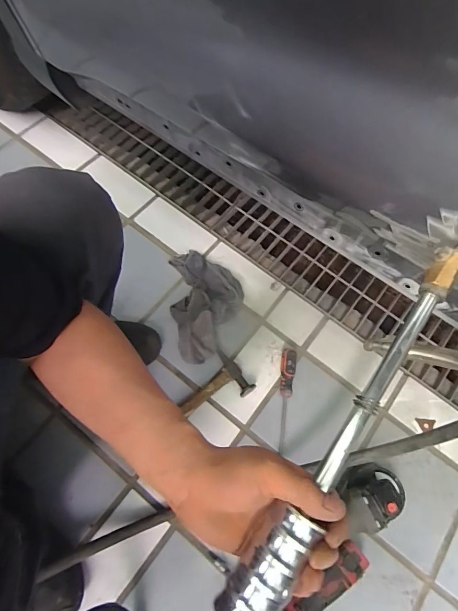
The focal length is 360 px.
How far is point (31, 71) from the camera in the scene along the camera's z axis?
70.0 cm

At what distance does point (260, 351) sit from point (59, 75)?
2.116 ft

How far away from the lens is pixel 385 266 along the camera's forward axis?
48.4 centimetres

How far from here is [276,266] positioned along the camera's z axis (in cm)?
89.9

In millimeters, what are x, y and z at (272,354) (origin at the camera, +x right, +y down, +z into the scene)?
(96, 109, 795)

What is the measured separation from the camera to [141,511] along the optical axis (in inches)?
26.16

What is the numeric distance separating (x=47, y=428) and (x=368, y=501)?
0.612m

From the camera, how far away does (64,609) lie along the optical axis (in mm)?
557

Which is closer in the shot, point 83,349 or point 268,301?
point 83,349

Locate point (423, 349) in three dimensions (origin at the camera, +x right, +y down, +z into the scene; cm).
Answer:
(26.1, 5.9, 48.4)

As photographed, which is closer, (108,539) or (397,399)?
(108,539)

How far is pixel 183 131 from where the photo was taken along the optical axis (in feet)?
1.721

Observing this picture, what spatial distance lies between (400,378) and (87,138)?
3.321ft

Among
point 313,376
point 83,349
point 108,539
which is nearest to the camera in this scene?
point 83,349

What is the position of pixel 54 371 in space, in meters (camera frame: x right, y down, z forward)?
(-0.176, 0.067, 0.364)

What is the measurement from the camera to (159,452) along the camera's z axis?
30.4 cm

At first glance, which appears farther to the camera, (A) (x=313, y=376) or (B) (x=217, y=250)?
(B) (x=217, y=250)

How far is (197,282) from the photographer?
32.38 inches

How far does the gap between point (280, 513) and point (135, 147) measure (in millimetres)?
960

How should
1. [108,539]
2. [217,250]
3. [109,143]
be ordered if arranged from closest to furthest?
[108,539]
[217,250]
[109,143]

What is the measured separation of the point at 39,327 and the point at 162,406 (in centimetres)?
14.6

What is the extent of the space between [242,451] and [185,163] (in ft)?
2.735

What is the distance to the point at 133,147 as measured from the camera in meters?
0.985
